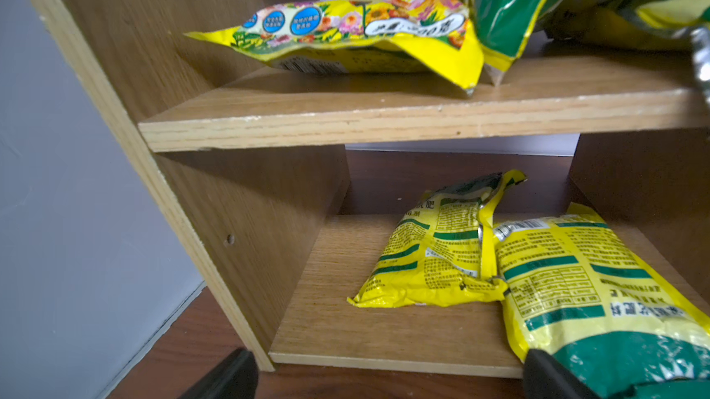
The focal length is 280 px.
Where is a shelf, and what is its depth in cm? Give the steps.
Position in the image: (417, 117)
Edge pixels: (162, 112), (695, 88)
Size in the image = sqrt((695 - 162)^2 + (112 - 88)^2) = 534 px
True size ≈ 18.7 cm
Distance = focal length * true size / size in the image = 280 * 18.7 / 534 = 9.8 cm
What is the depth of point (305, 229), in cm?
24.8
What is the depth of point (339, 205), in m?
0.333
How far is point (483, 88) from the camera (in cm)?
10.1
